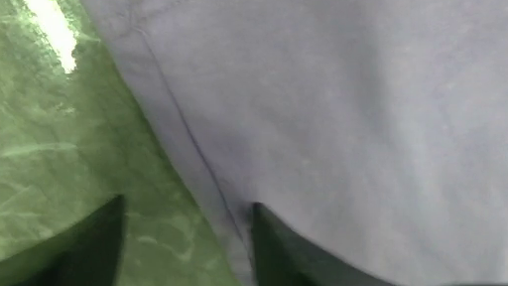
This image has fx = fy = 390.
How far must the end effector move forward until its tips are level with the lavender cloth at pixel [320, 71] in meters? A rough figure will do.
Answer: 0.03 m along the approach axis.
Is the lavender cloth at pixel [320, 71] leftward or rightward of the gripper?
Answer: Hmm, right.
